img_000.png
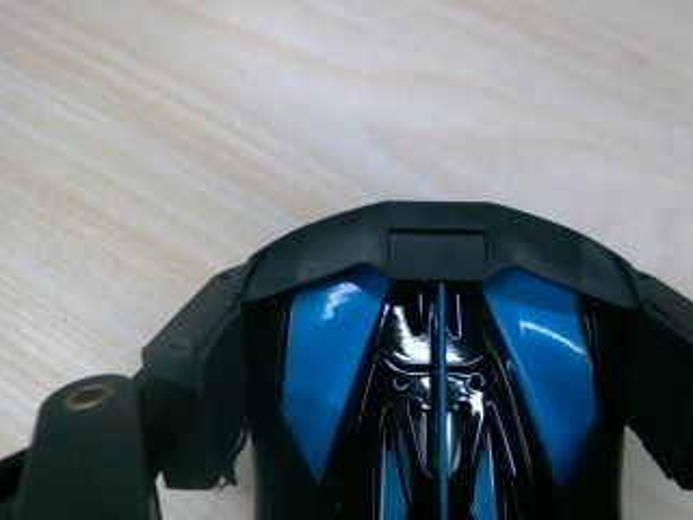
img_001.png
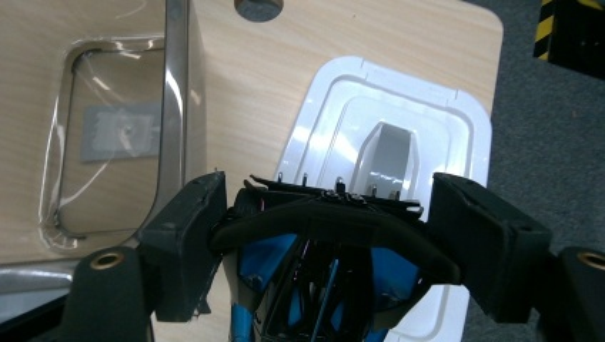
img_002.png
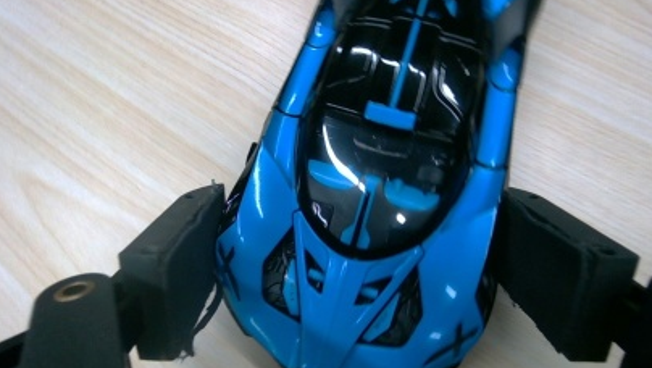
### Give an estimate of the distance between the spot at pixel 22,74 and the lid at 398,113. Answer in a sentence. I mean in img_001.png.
The direct distance between the spot at pixel 22,74 and the lid at 398,113 works out to 33.4cm.

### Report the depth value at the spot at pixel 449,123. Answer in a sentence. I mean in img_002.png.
The estimated depth of the spot at pixel 449,123 from the camera is 7.9cm.

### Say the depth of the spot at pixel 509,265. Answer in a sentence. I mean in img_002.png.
Looking through the camera, the spot at pixel 509,265 is about 8.1cm away.

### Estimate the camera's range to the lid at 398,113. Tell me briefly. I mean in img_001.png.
Measured from the camera, the lid at 398,113 is 28.0cm away.

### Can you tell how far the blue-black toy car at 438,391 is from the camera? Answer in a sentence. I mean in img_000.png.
The blue-black toy car at 438,391 appears at a camera distance of 7.0cm.

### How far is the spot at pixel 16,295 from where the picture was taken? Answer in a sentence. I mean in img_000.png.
From where the picture was taken, the spot at pixel 16,295 is about 12.5cm away.

